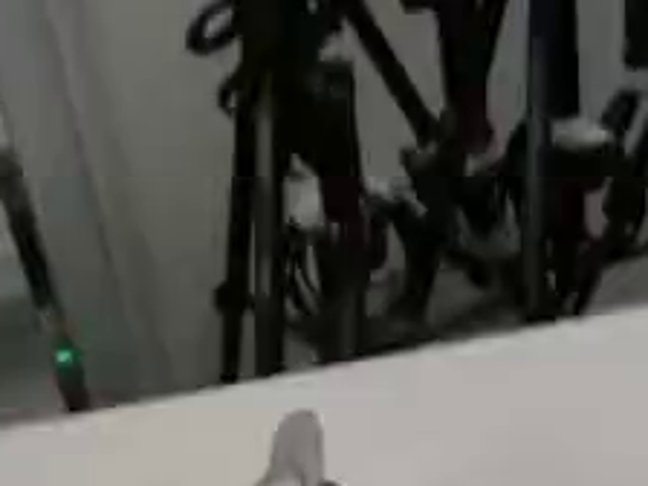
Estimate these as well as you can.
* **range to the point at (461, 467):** 31.3 centimeters
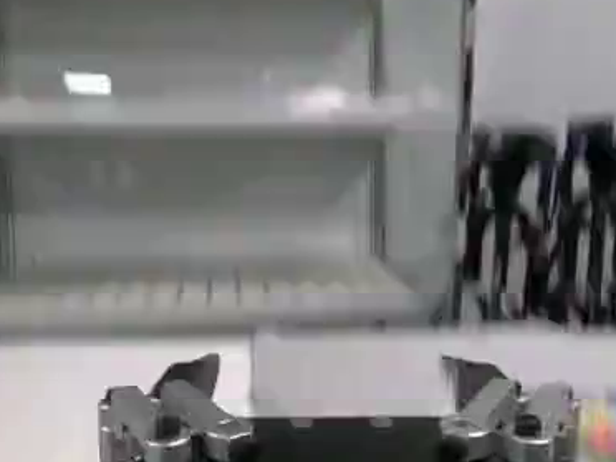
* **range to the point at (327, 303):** 104.6 centimeters
